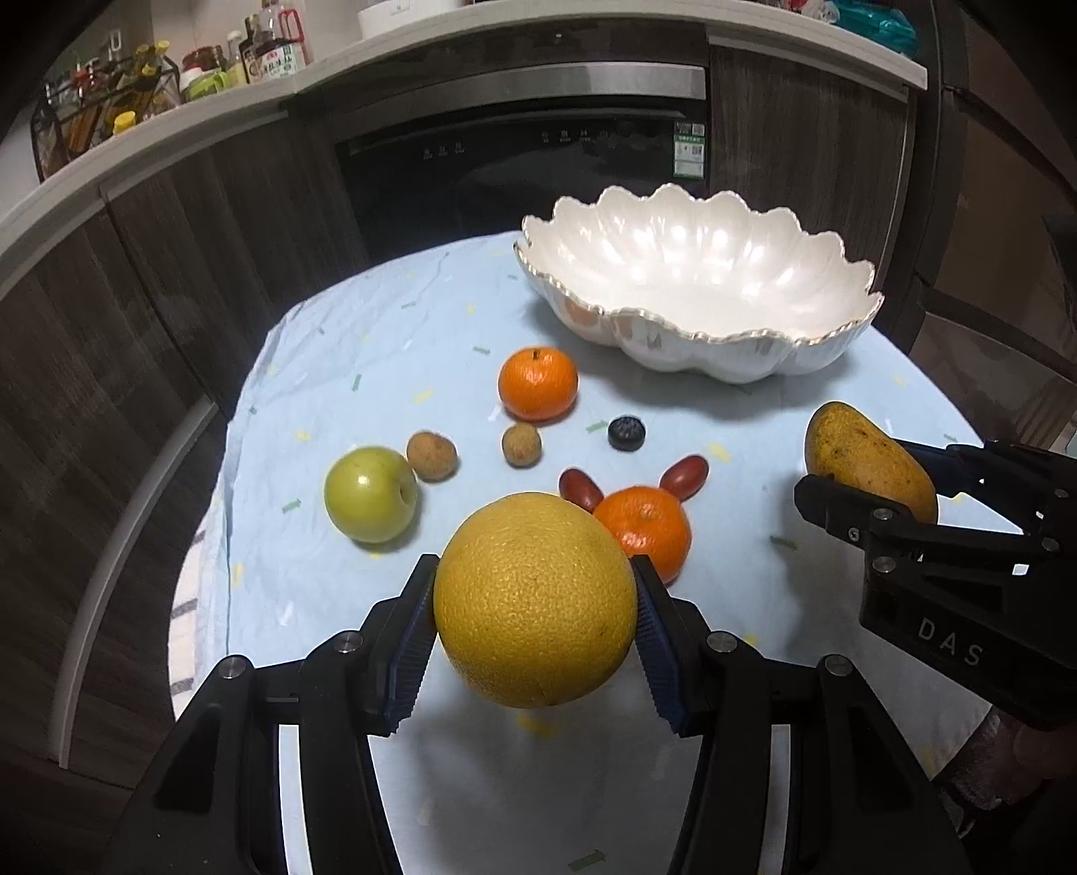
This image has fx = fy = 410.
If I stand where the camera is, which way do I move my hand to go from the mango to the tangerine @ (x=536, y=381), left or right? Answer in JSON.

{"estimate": "left"}

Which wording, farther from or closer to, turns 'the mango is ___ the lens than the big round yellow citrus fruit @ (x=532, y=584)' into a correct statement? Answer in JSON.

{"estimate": "farther from"}

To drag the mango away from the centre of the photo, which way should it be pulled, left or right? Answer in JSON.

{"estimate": "right"}

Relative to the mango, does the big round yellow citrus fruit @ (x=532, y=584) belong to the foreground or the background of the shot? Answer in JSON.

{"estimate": "the foreground"}

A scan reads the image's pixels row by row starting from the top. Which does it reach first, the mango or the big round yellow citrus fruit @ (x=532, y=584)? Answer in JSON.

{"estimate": "the mango"}

